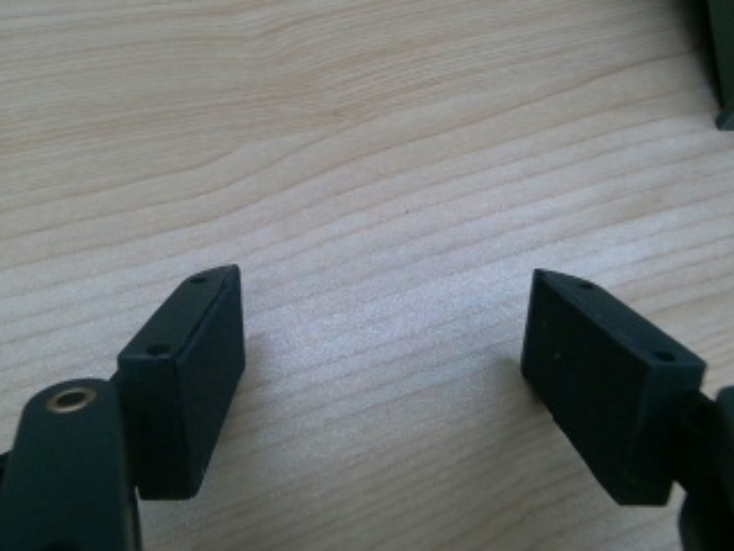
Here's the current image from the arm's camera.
Prompt: Please report the distance between the lens and the surface at x=386, y=122. Give it in cm. Answer in JSON.
Response: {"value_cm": 15}

Prompt: What's the distance from my viewpoint to the surface at x=241, y=193? Give it in cm. Answer in JSON.
Response: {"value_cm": 13}

Prompt: Tell me how far into the scene the surface at x=535, y=428 sits, measured from the camera. Give it in cm. Answer in JSON.
Response: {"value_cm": 11}

Prompt: What is the distance between the surface at x=241, y=193 and the surface at x=102, y=260, measured point to point? Give it in cm. Answer in JSON.
Response: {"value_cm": 4}

